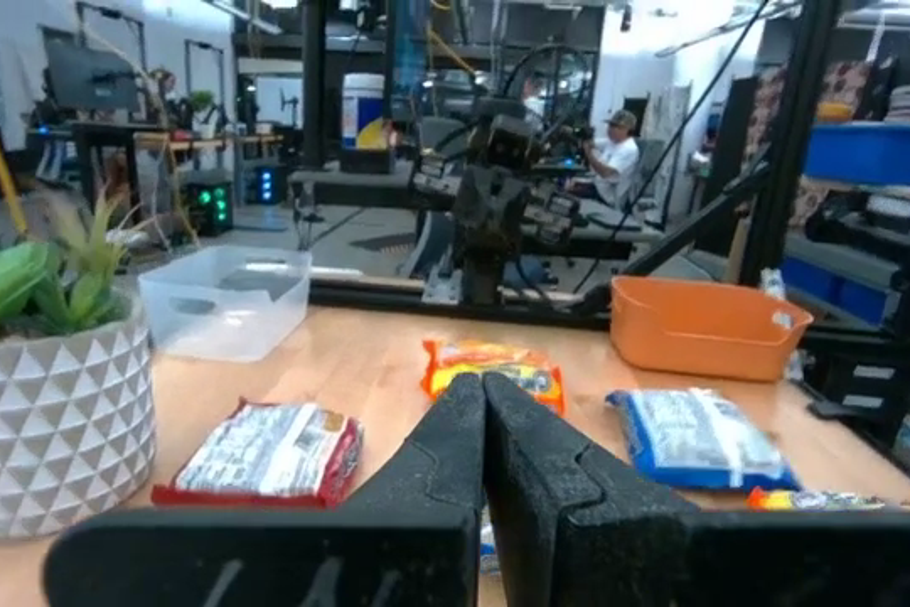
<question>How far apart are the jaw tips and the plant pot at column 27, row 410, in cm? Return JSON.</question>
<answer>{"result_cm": 30.2}</answer>
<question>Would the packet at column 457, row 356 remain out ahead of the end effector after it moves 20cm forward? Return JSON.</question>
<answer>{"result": true}</answer>
